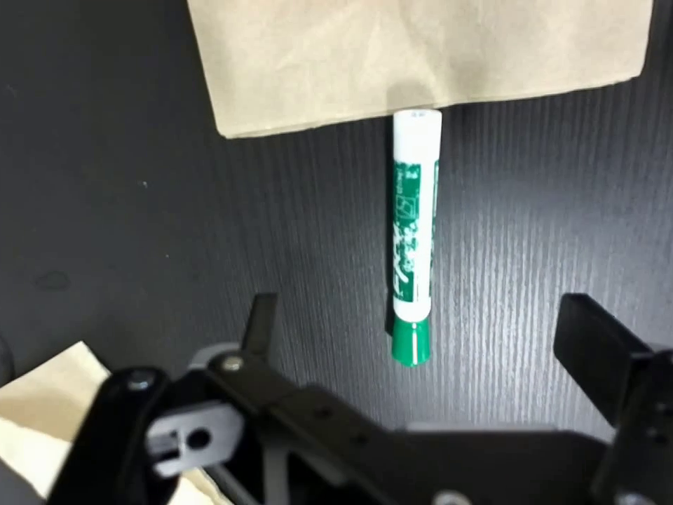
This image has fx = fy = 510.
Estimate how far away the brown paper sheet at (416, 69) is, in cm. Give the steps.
Physical span ≈ 16.4 cm
Endpoints: (203, 69), (641, 69)
Span in the image = 641 - 203 = 438 px
Depth = focal length × physical span / span in the image = 510 × 16.4 / 438 = 19.1 cm
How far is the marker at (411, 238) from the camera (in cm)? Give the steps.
Physical span ≈ 1.7 cm
Endpoints: (391, 238), (432, 239)
Span in the image = √((432 - 391)² + (239 - 238)²) = 41 px
Depth = focal length × physical span / span in the image = 510 × 1.7 / 41 = 21.1 cm
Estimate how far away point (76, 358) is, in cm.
27.4
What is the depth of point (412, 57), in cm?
19.4
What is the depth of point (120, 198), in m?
0.232
